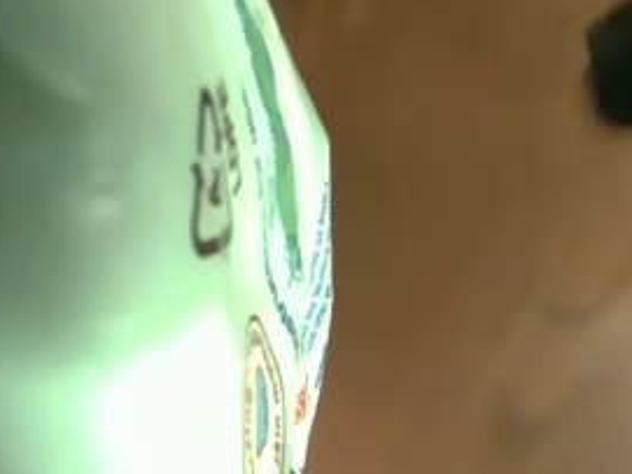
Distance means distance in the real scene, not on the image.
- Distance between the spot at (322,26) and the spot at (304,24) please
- 1.2 cm
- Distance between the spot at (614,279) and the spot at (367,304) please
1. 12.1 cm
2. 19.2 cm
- 2
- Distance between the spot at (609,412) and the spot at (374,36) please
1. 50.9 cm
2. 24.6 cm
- 2
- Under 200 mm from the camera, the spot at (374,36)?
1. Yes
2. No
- 2
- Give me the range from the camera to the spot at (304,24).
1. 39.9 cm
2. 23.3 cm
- 1
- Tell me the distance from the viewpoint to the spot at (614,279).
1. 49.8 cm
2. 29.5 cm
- 1
